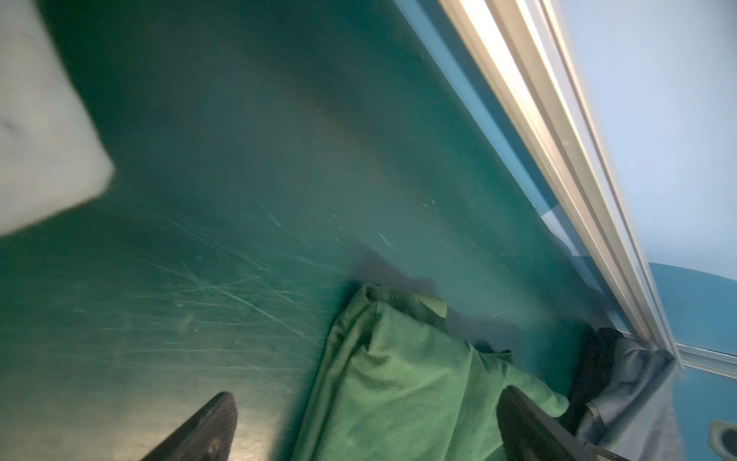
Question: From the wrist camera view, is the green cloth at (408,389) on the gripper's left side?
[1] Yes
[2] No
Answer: 2

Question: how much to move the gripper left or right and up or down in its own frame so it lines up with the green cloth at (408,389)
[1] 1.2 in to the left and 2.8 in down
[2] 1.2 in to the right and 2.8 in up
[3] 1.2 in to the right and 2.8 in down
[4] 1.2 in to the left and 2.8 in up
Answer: 3

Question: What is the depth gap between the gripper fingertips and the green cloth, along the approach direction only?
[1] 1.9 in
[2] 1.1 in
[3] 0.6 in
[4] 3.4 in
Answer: 1

